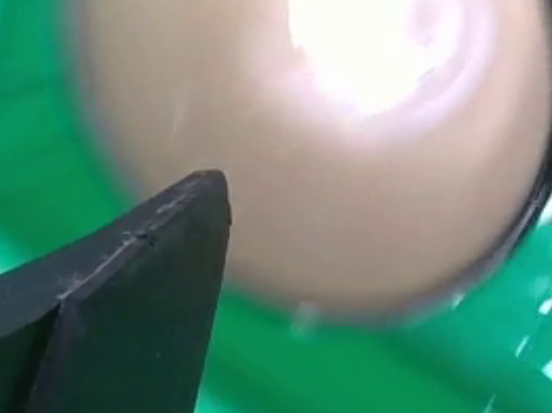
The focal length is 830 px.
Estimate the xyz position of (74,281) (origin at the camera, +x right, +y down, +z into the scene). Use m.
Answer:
(-0.022, 0.008, 0.098)

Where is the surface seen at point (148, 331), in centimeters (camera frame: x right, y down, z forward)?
(-1.6, 1.6, 11.4)

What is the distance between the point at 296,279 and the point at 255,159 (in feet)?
0.100

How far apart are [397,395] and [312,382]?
2.7 centimetres

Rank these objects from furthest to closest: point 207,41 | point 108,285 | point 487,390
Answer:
point 487,390, point 207,41, point 108,285

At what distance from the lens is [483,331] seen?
261mm

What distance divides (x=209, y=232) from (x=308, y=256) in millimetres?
57

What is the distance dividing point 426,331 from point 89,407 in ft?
0.619

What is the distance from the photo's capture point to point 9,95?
0.266 meters

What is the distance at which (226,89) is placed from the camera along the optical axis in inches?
7.96

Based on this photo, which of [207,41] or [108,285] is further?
[207,41]

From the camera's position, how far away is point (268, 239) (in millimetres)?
198

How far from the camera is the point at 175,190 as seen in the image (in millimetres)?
134

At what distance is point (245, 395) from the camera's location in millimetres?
251

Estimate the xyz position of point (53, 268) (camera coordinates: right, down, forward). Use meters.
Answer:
(-0.025, 0.007, 0.103)

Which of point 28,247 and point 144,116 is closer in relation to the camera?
point 144,116

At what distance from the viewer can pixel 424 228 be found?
183 millimetres

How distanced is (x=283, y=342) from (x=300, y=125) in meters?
0.091

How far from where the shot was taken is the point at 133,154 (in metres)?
0.202

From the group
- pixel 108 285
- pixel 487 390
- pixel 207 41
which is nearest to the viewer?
pixel 108 285

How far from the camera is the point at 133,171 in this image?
0.203m

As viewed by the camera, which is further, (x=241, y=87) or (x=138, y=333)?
(x=241, y=87)

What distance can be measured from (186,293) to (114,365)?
0.028 meters
